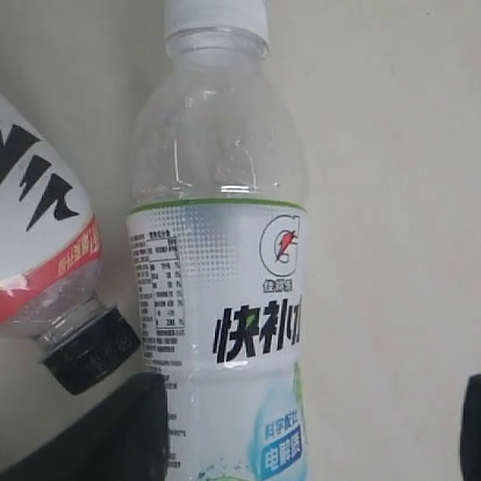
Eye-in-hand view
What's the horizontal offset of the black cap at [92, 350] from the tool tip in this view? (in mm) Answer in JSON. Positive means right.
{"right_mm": -77}
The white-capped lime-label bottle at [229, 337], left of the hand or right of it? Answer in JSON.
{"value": "left"}
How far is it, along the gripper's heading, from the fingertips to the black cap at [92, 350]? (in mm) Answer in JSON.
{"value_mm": 75}
